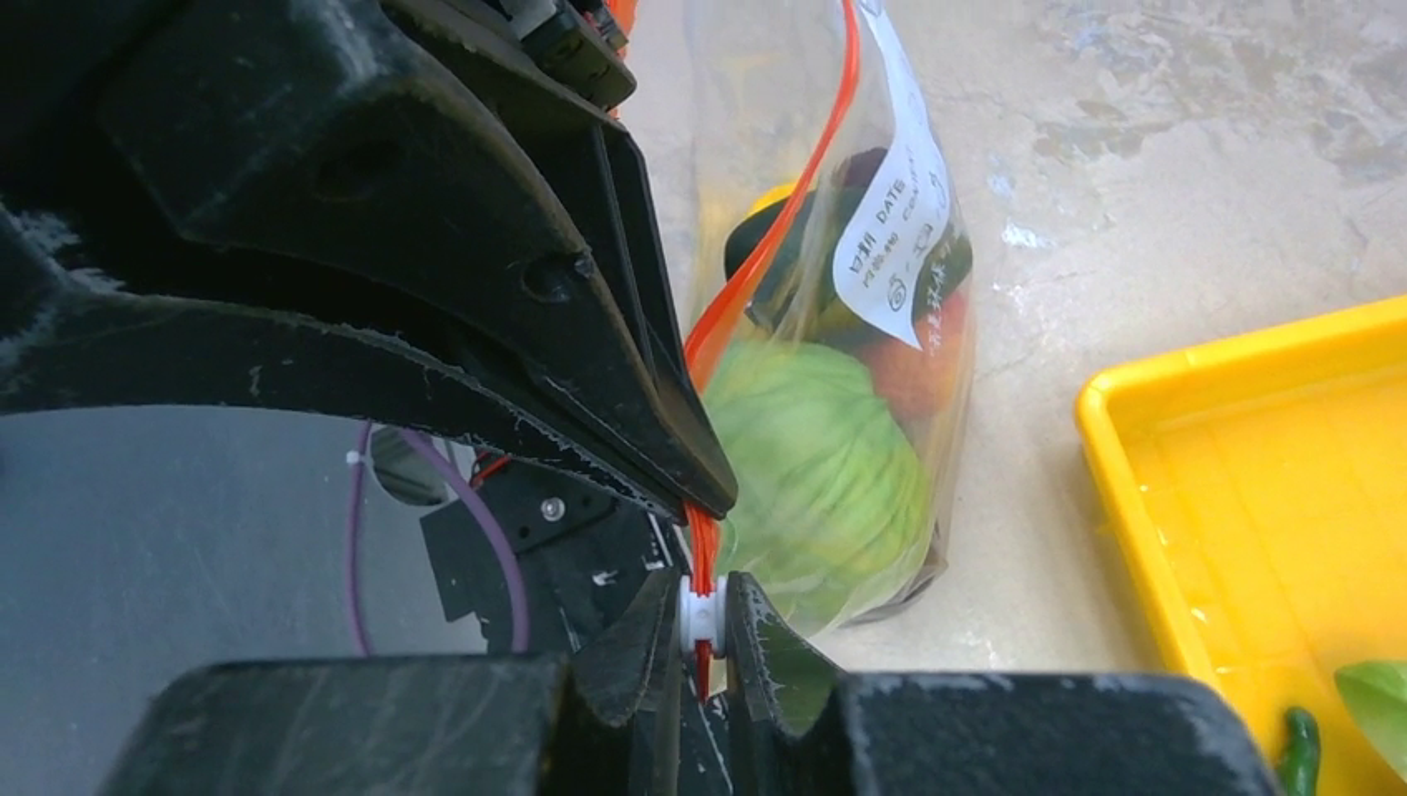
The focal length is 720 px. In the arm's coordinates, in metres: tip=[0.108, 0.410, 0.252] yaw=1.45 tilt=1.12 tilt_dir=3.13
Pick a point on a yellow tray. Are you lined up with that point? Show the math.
Yellow tray: pixel (1243, 430)
Spot straight below the gripper: (814, 645)
Error right in the image ≈ 0.215 m
Error up in the image ≈ 0.094 m
Image right, in the arm's axes = (cos(yaw), sin(yaw)) = (cos(1.45), sin(1.45)) = (0.121, 0.993)
Image up, in the arm's axes = (-sin(yaw), cos(yaw)) = (-0.993, 0.121)
Move = error right × image right + error up × image up = 0.215 × (0.121, 0.993) + 0.094 × (-0.993, 0.121) = (-0.067, 0.225) m
Goal = tip + move = (0.108, 0.410) + (-0.067, 0.225) = (0.041, 0.635) m
Length of the move = √((-0.067)² + 0.225²) = 0.235 m
Lined up (within 0.02 m)? 0.235 ≥ 0.02, so no
